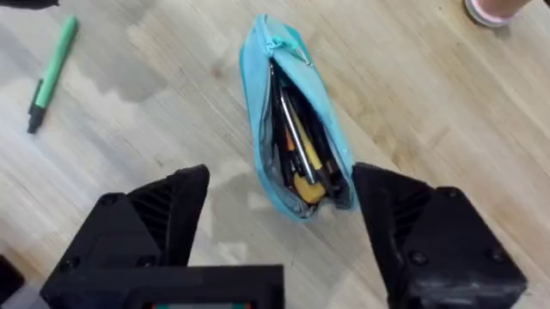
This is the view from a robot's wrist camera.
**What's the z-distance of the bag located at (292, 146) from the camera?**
Looks like 36.1 centimetres.

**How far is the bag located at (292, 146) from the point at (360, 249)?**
Roughly 16.1 centimetres.

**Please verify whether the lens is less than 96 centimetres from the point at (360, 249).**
Yep

